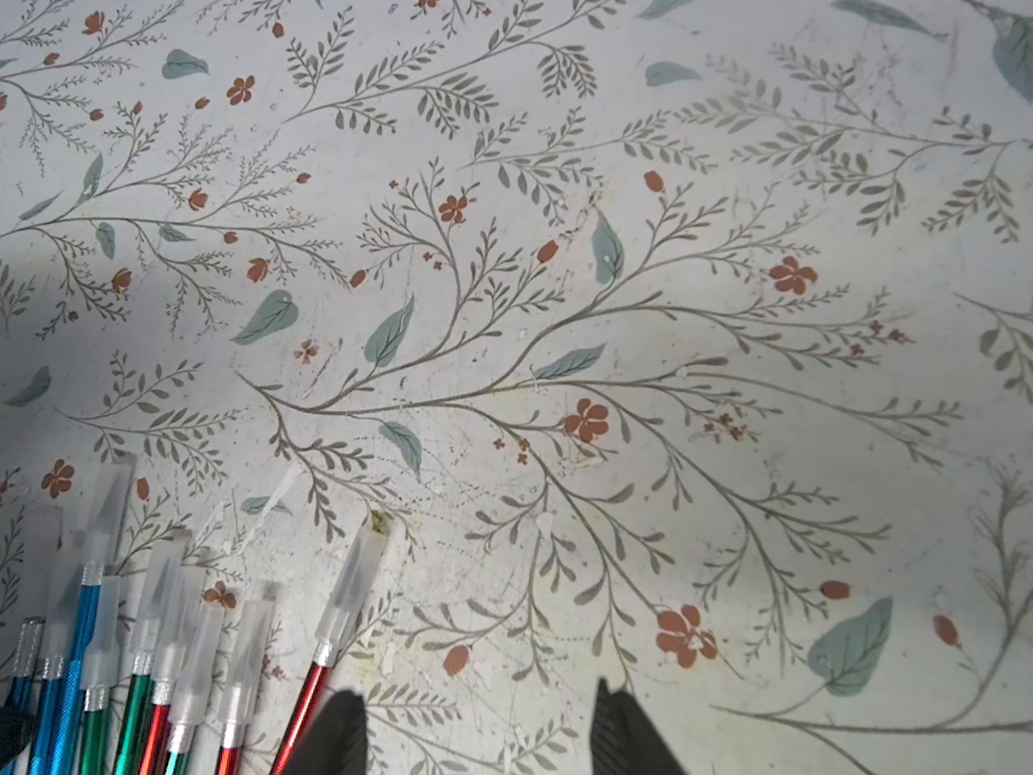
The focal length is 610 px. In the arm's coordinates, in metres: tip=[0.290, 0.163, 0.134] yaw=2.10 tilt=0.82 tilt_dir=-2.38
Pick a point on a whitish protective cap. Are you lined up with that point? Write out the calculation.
Whitish protective cap: at (102, 647)
Where the gripper would land, going straight down: (574, 660)
Gap right in the image: about -0.191 m
Gap up in the image: about 0.000 m
Image right, in the arm's axes = (cos(yaw), sin(yaw)) = (cos(2.10), sin(2.10)) = (-0.505, 0.863)
Image up, in the arm's axes = (-sin(yaw), cos(yaw)) = (-0.863, -0.505)
Move = gap right * image right + gap up * image up = -0.191 * (-0.505, 0.863) + 0.000 * (-0.863, -0.505) = (0.096, -0.165) m
Goal = tip + move = (0.290, 0.163) + (0.096, -0.165) = (0.386, -0.002) m
Distance to move = sqrt(0.096^2 + (-0.165)^2) = 0.191 m
Lined up (within 0.02 m)? 0.191 >= 0.02, so no
